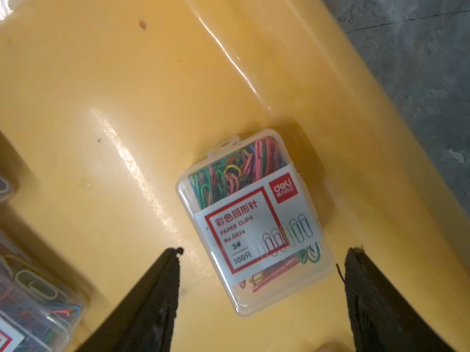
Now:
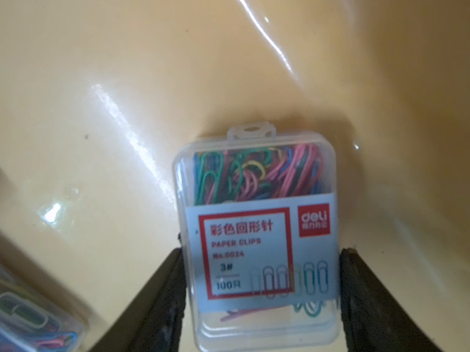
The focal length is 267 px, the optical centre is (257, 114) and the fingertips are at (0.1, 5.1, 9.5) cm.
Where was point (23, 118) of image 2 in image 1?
[49, 127]
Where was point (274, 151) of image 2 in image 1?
[241, 152]
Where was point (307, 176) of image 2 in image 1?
[270, 161]
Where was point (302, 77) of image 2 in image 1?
[263, 95]
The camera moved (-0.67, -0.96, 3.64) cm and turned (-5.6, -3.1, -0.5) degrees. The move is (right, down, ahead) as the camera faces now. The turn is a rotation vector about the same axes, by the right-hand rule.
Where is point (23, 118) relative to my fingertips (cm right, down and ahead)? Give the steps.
Same point in image 1: (49, 127)
Lens distortion: small
With the camera's turn undone = (49, 127) rotated by (5.6, 3.1, 0.5) degrees = (71, 99)
Shift in x = 71 - 23 = 48 px
Pixels from centre = 71 - 257 = -186 px
Depth = (focal length * move right - pixels from centre * move ahead) / shift = (267 * (-0.67) - (-186) * 3.64) / 48 = (-178.89 - (-677.04)) / 48 = 498.15 / 48 = 10.4 cm
Right of the camera = (x - centre x) * depth / focal length = (23 - 257) * 10.4 / 267 = -9.1 cm
Down from the camera = (y - centre y) * depth / focal length = (118 - 114) * 10.4 / 267 = 0.2 cm
From the fingertips = (right, down, depth) - fingertips = (-9.1, 0.2, 10.4) - (0.1, 5.1, 9.5) = (-9.2, -4.9, 0.9) cm
Between the fingers? no
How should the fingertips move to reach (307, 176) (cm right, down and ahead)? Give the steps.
Same point in image 1: (270, 161)
Lens distortion: small
With the camera's turn undone = (270, 161) rotated by (5.6, 3.1, 0.5) degrees = (284, 135)
Shift in y = 135 - 176 = -41 px
Pixels from centre = 135 - 114 = 21 px
Depth = (focal length * move down - pixels from centre * move ahead) / shift = (267 * (-0.96) - 21 * 3.64) / (-41) = (-256.32 - 76.44) / (-41) = -332.76 / (-41) = 8.1 cm
Right of the camera = (x - centre x) * depth / focal length = (307 - 257) * 8.1 / 267 = 1.5 cm
Down from the camera = (y - centre y) * depth / focal length = (176 - 114) * 8.1 / 267 = 1.9 cm
From the fingertips = (right, down, depth) - fingertips = (1.5, 1.9, 8.1) - (0.1, 5.1, 9.5) = (1.4, -3.2, -1.4) cm
Between the fingers? no
